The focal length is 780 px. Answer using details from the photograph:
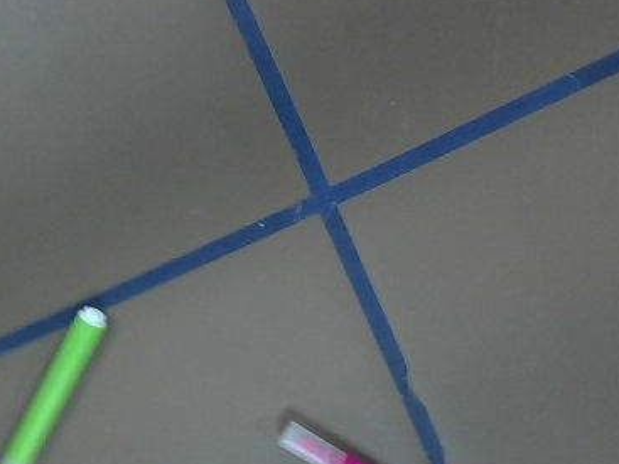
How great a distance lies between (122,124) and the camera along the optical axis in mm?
404

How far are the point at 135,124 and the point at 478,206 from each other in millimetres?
182

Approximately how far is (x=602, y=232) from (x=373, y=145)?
127 mm

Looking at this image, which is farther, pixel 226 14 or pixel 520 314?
pixel 520 314

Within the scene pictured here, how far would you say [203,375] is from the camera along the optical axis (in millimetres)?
424

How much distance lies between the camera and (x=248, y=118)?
40.8 centimetres

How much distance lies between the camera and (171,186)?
41.0 centimetres

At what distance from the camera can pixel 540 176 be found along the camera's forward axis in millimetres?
420

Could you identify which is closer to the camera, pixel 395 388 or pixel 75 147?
pixel 75 147

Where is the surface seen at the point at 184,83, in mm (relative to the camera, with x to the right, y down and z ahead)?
(-64, -76, 404)

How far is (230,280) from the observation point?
16.45 inches

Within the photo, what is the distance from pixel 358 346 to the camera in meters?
0.426

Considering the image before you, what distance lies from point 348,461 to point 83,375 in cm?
15.4

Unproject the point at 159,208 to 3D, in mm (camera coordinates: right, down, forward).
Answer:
(-79, -13, 411)

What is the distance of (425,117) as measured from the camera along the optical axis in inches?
16.24

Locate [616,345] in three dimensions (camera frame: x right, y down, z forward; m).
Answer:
(0.163, 0.061, 0.434)

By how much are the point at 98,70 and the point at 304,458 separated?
0.765 feet

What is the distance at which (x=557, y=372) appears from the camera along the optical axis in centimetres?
43.4

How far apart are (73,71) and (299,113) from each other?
0.385 feet

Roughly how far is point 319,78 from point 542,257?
0.149 meters

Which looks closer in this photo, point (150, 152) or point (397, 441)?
point (150, 152)
